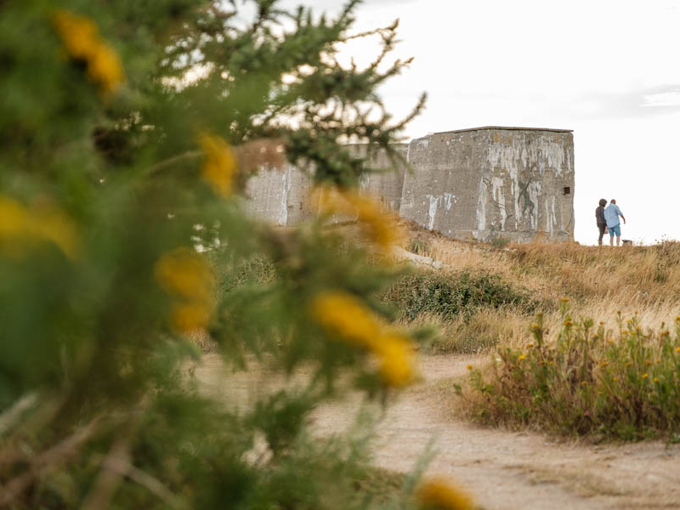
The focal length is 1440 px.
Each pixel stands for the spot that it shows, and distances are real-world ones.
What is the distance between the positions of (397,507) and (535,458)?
540cm

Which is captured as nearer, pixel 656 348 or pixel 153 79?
pixel 153 79

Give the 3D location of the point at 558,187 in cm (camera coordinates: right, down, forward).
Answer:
(618, -191, 4053)

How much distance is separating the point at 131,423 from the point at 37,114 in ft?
2.62

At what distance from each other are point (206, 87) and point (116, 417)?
979 millimetres

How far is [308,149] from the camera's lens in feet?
16.0

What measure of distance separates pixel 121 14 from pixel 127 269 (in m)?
2.16

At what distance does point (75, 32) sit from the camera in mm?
2135

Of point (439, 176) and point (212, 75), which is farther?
point (439, 176)

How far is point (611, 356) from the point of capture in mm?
9958

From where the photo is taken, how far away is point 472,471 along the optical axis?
802cm

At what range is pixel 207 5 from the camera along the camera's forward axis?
16.7ft

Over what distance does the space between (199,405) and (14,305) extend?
6.72 ft

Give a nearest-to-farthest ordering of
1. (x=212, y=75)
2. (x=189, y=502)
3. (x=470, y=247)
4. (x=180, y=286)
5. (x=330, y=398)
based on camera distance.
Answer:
(x=180, y=286)
(x=330, y=398)
(x=189, y=502)
(x=212, y=75)
(x=470, y=247)

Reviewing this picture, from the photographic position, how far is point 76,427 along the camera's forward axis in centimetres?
323

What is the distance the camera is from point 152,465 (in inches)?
141

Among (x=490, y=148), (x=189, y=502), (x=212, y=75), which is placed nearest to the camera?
(x=189, y=502)

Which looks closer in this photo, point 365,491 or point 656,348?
point 365,491

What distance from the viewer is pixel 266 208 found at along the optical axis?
50935mm

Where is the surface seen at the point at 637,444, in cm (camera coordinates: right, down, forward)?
(182, 116, 882)

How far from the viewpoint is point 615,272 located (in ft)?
90.5

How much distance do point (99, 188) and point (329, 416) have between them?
339 inches

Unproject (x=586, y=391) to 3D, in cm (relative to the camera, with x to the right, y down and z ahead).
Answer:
(163, 90, 949)
